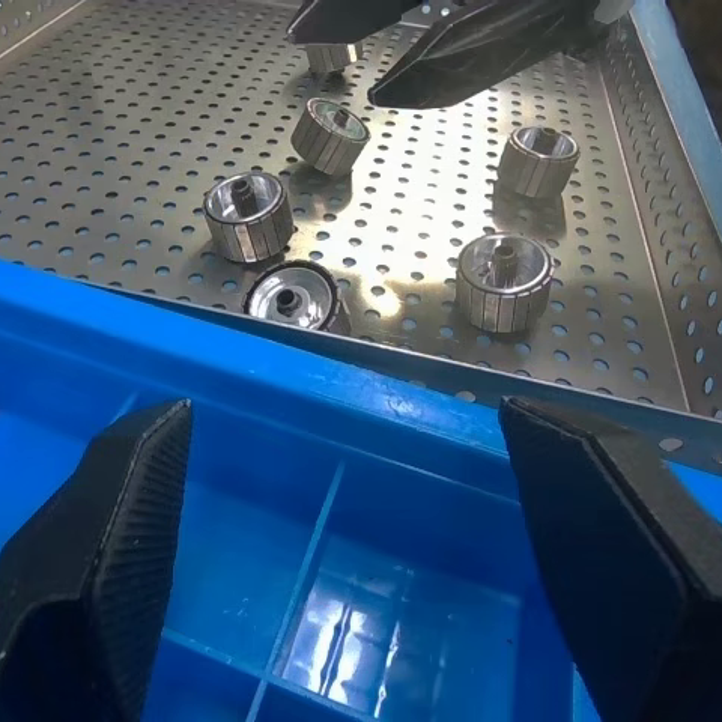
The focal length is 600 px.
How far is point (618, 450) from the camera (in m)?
0.074
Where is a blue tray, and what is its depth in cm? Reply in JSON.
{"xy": [355, 578], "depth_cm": 17.1}
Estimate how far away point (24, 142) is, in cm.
32.6
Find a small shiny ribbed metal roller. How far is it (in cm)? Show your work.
Position in the image: (330, 136)
Opposite edges: (300, 120), (358, 155)
Size in pixels = √((358 - 300)² + (155 - 120)²) = 68 px
Real size ≈ 3.5 cm
Distance = focal length · real size / size in pixels = 600 · 3.5 / 68 = 30.9 cm
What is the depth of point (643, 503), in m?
0.066
